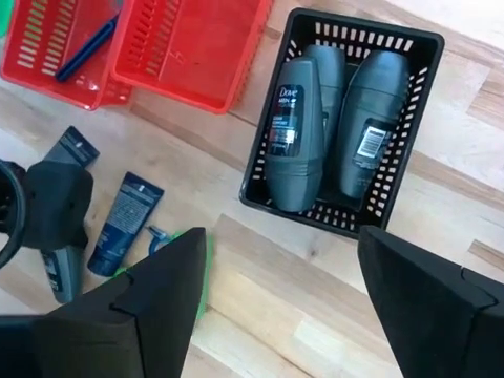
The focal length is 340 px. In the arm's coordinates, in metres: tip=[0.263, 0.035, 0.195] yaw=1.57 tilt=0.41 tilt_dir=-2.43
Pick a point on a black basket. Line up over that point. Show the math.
Black basket: at (360, 36)
Spot straight below the gripper: (333, 197)
Offset right in the image ≈ 0.022 m
Offset up in the image ≈ 0.127 m
Image right, in the arm's axes = (cos(yaw), sin(yaw)) = (cos(1.57), sin(1.57)) = (0.001, 1.000)
Image up, in the arm's axes = (-sin(yaw), cos(yaw)) = (-1.000, 0.001)
Move = offset right × image right + offset up × image up = 0.022 × (0.001, 1.000) + 0.127 × (-1.000, 0.001) = (-0.127, 0.022) m
Target = tip + move = (0.263, 0.035) + (-0.127, 0.022) = (0.136, 0.057) m
Length of the move = √((-0.127)² + 0.022²) = 0.129 m
Lined up before moving (within 0.02 m)? 0.129 ≥ 0.02, so no
